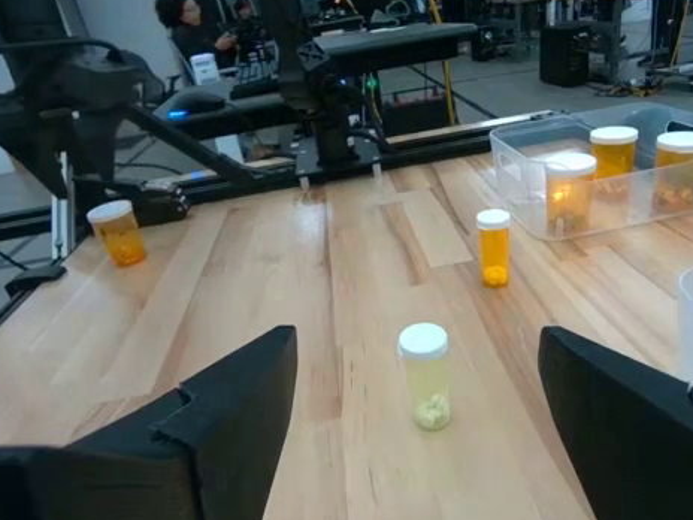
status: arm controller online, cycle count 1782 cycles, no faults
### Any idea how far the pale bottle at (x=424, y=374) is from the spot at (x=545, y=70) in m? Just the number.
4.870

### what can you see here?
i can see several white-capped bottles, a clear plastic bin, a wooden tabletop, black gripper fingers, robot arms and people in the background.

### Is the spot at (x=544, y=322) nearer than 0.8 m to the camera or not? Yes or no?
Yes.

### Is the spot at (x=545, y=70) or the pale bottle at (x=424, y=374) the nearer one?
pale bottle at (x=424, y=374)

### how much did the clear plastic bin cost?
i can't tell what the bin cost from a photo.

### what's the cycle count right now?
the cycle count is 1782 cycles.

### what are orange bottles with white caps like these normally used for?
holding pills or medicine

